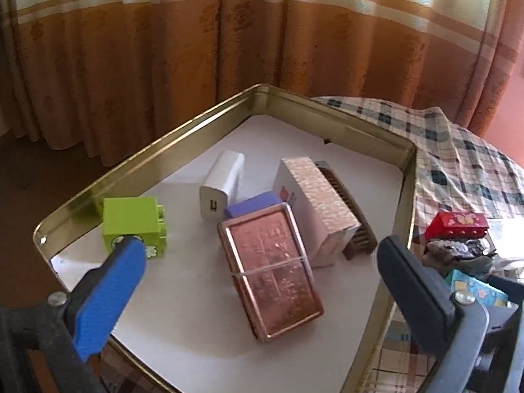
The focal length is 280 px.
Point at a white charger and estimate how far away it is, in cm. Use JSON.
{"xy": [222, 184], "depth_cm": 19.3}
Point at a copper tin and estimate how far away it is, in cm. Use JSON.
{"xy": [273, 267], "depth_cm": 14.4}
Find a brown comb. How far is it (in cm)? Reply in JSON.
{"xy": [360, 239], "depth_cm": 19.2}
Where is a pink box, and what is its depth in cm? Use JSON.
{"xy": [314, 203], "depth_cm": 18.1}
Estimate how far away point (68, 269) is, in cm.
14.6
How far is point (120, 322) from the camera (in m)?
0.13
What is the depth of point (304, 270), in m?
0.15
